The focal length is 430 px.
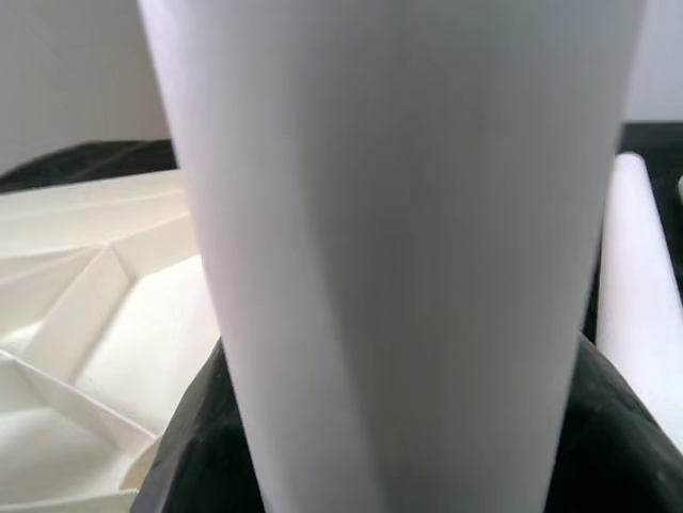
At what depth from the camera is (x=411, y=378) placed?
5.6 centimetres

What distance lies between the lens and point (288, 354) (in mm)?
57

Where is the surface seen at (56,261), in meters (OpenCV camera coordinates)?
(-0.185, 0.006, 0.277)

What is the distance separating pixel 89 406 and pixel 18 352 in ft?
0.183

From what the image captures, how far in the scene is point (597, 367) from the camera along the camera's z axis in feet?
0.215

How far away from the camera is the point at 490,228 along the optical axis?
0.049 meters

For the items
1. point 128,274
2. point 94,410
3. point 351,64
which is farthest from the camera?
point 128,274

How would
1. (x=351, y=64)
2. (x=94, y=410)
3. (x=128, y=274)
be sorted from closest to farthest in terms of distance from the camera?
(x=351, y=64)
(x=94, y=410)
(x=128, y=274)

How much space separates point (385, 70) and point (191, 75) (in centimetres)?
2.2

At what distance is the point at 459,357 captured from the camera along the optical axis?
0.055m

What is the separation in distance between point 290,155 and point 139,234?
286 millimetres

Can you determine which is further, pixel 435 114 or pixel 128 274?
pixel 128 274

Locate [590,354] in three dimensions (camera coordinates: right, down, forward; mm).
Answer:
(39, 16, 67)

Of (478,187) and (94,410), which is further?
(94,410)

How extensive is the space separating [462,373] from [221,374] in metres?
0.035

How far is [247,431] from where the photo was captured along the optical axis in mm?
63

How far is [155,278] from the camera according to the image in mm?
299

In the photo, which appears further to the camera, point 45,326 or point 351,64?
point 45,326

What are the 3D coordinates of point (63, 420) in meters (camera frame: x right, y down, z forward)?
(-0.141, 0.085, 0.217)

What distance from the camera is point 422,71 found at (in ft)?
0.142

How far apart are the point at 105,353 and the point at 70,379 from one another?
0.071 feet

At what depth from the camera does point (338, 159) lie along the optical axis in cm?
4.7

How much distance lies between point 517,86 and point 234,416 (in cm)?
5.6
